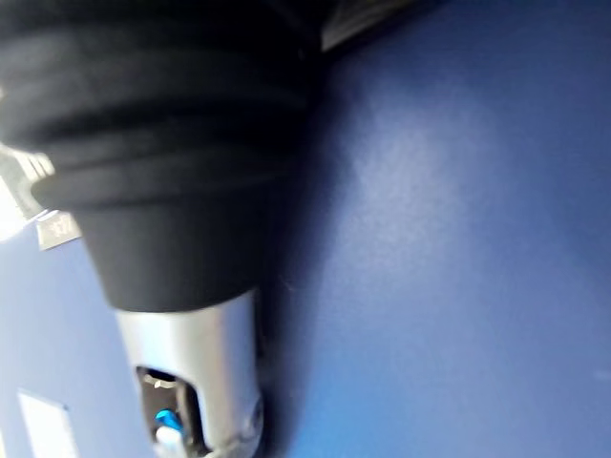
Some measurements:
**How far does pixel (181, 345) lie from the point of view of this shot?**
I'd say 111 mm.

**Any idea how far pixel (299, 98) is from pixel (181, 345)?**
About 100 mm, straight-line.

**Checking: how far is pixel (288, 104) from my camera right now?**
The camera is 93 mm from pixel (288, 104).

**depth of pixel (299, 98)**
94 mm.

**Distance between pixel (288, 104) and pixel (219, 176) please**
It's about 33 mm.

